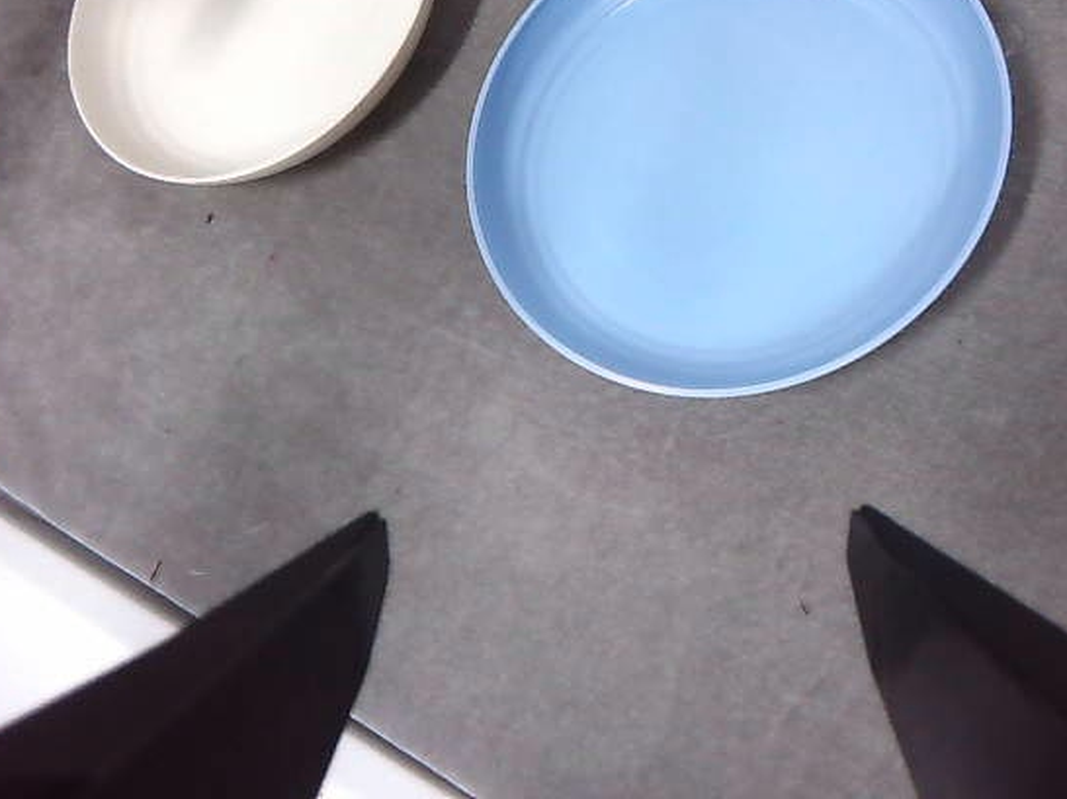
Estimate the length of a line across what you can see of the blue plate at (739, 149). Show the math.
Physical size: about 20.1 cm
Opposite edges: (469, 145), (1009, 145)
Size in the image = 1009 - 469 = 540 px
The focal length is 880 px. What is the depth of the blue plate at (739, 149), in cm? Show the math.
Distance = focal length * physical size / size in the image = 880 * 20.1 / 540 = 32.8 cm
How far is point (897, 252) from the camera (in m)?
0.313
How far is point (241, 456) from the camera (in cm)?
37.5
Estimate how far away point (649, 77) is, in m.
0.362
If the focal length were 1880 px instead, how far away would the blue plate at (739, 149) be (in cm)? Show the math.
Distance = focal length * physical size / size in the image = 1880 * 20.1 / 540 = 70.0 cm
